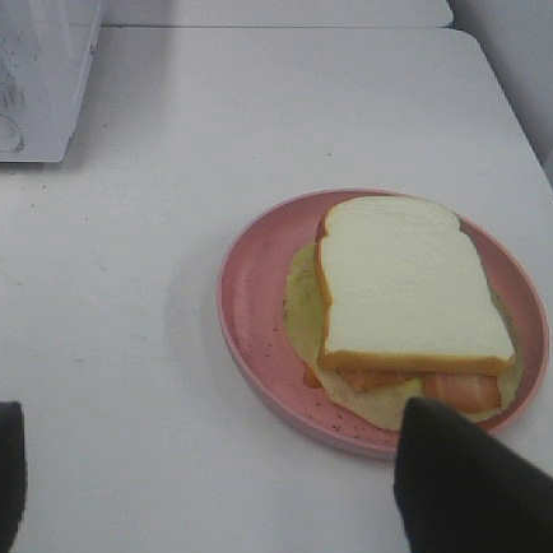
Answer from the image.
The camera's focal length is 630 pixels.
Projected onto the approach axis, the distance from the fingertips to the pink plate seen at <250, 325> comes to 0.283 m.
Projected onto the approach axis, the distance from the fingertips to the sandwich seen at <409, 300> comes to 0.250 m.
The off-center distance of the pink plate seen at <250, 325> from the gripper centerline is 0.032 m to the right.
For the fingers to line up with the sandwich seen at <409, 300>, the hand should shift 0.125 m to the right.
